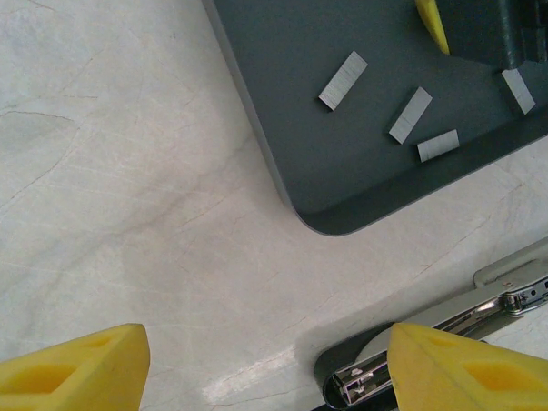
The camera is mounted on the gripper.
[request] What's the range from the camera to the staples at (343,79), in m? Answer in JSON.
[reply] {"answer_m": 0.211}
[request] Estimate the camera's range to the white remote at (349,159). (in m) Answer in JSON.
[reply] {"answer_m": null}
